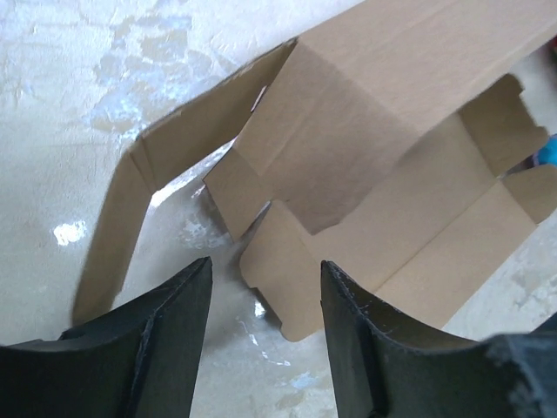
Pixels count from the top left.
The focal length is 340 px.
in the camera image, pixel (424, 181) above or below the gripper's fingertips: Above.
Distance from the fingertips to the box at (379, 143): 8.1 centimeters.
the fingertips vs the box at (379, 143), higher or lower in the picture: Lower.
